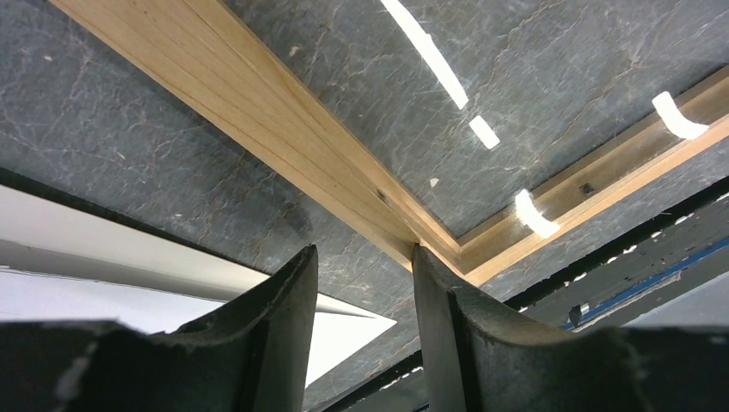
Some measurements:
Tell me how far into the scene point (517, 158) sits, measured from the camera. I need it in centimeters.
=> About 15.2 centimeters.
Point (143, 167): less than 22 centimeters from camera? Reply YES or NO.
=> YES.
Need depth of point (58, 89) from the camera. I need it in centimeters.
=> About 9.4 centimeters.
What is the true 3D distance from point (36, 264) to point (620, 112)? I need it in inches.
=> About 8.6 inches.
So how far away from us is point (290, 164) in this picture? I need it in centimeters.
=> About 11.4 centimeters.
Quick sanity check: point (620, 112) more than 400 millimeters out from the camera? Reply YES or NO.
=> NO.
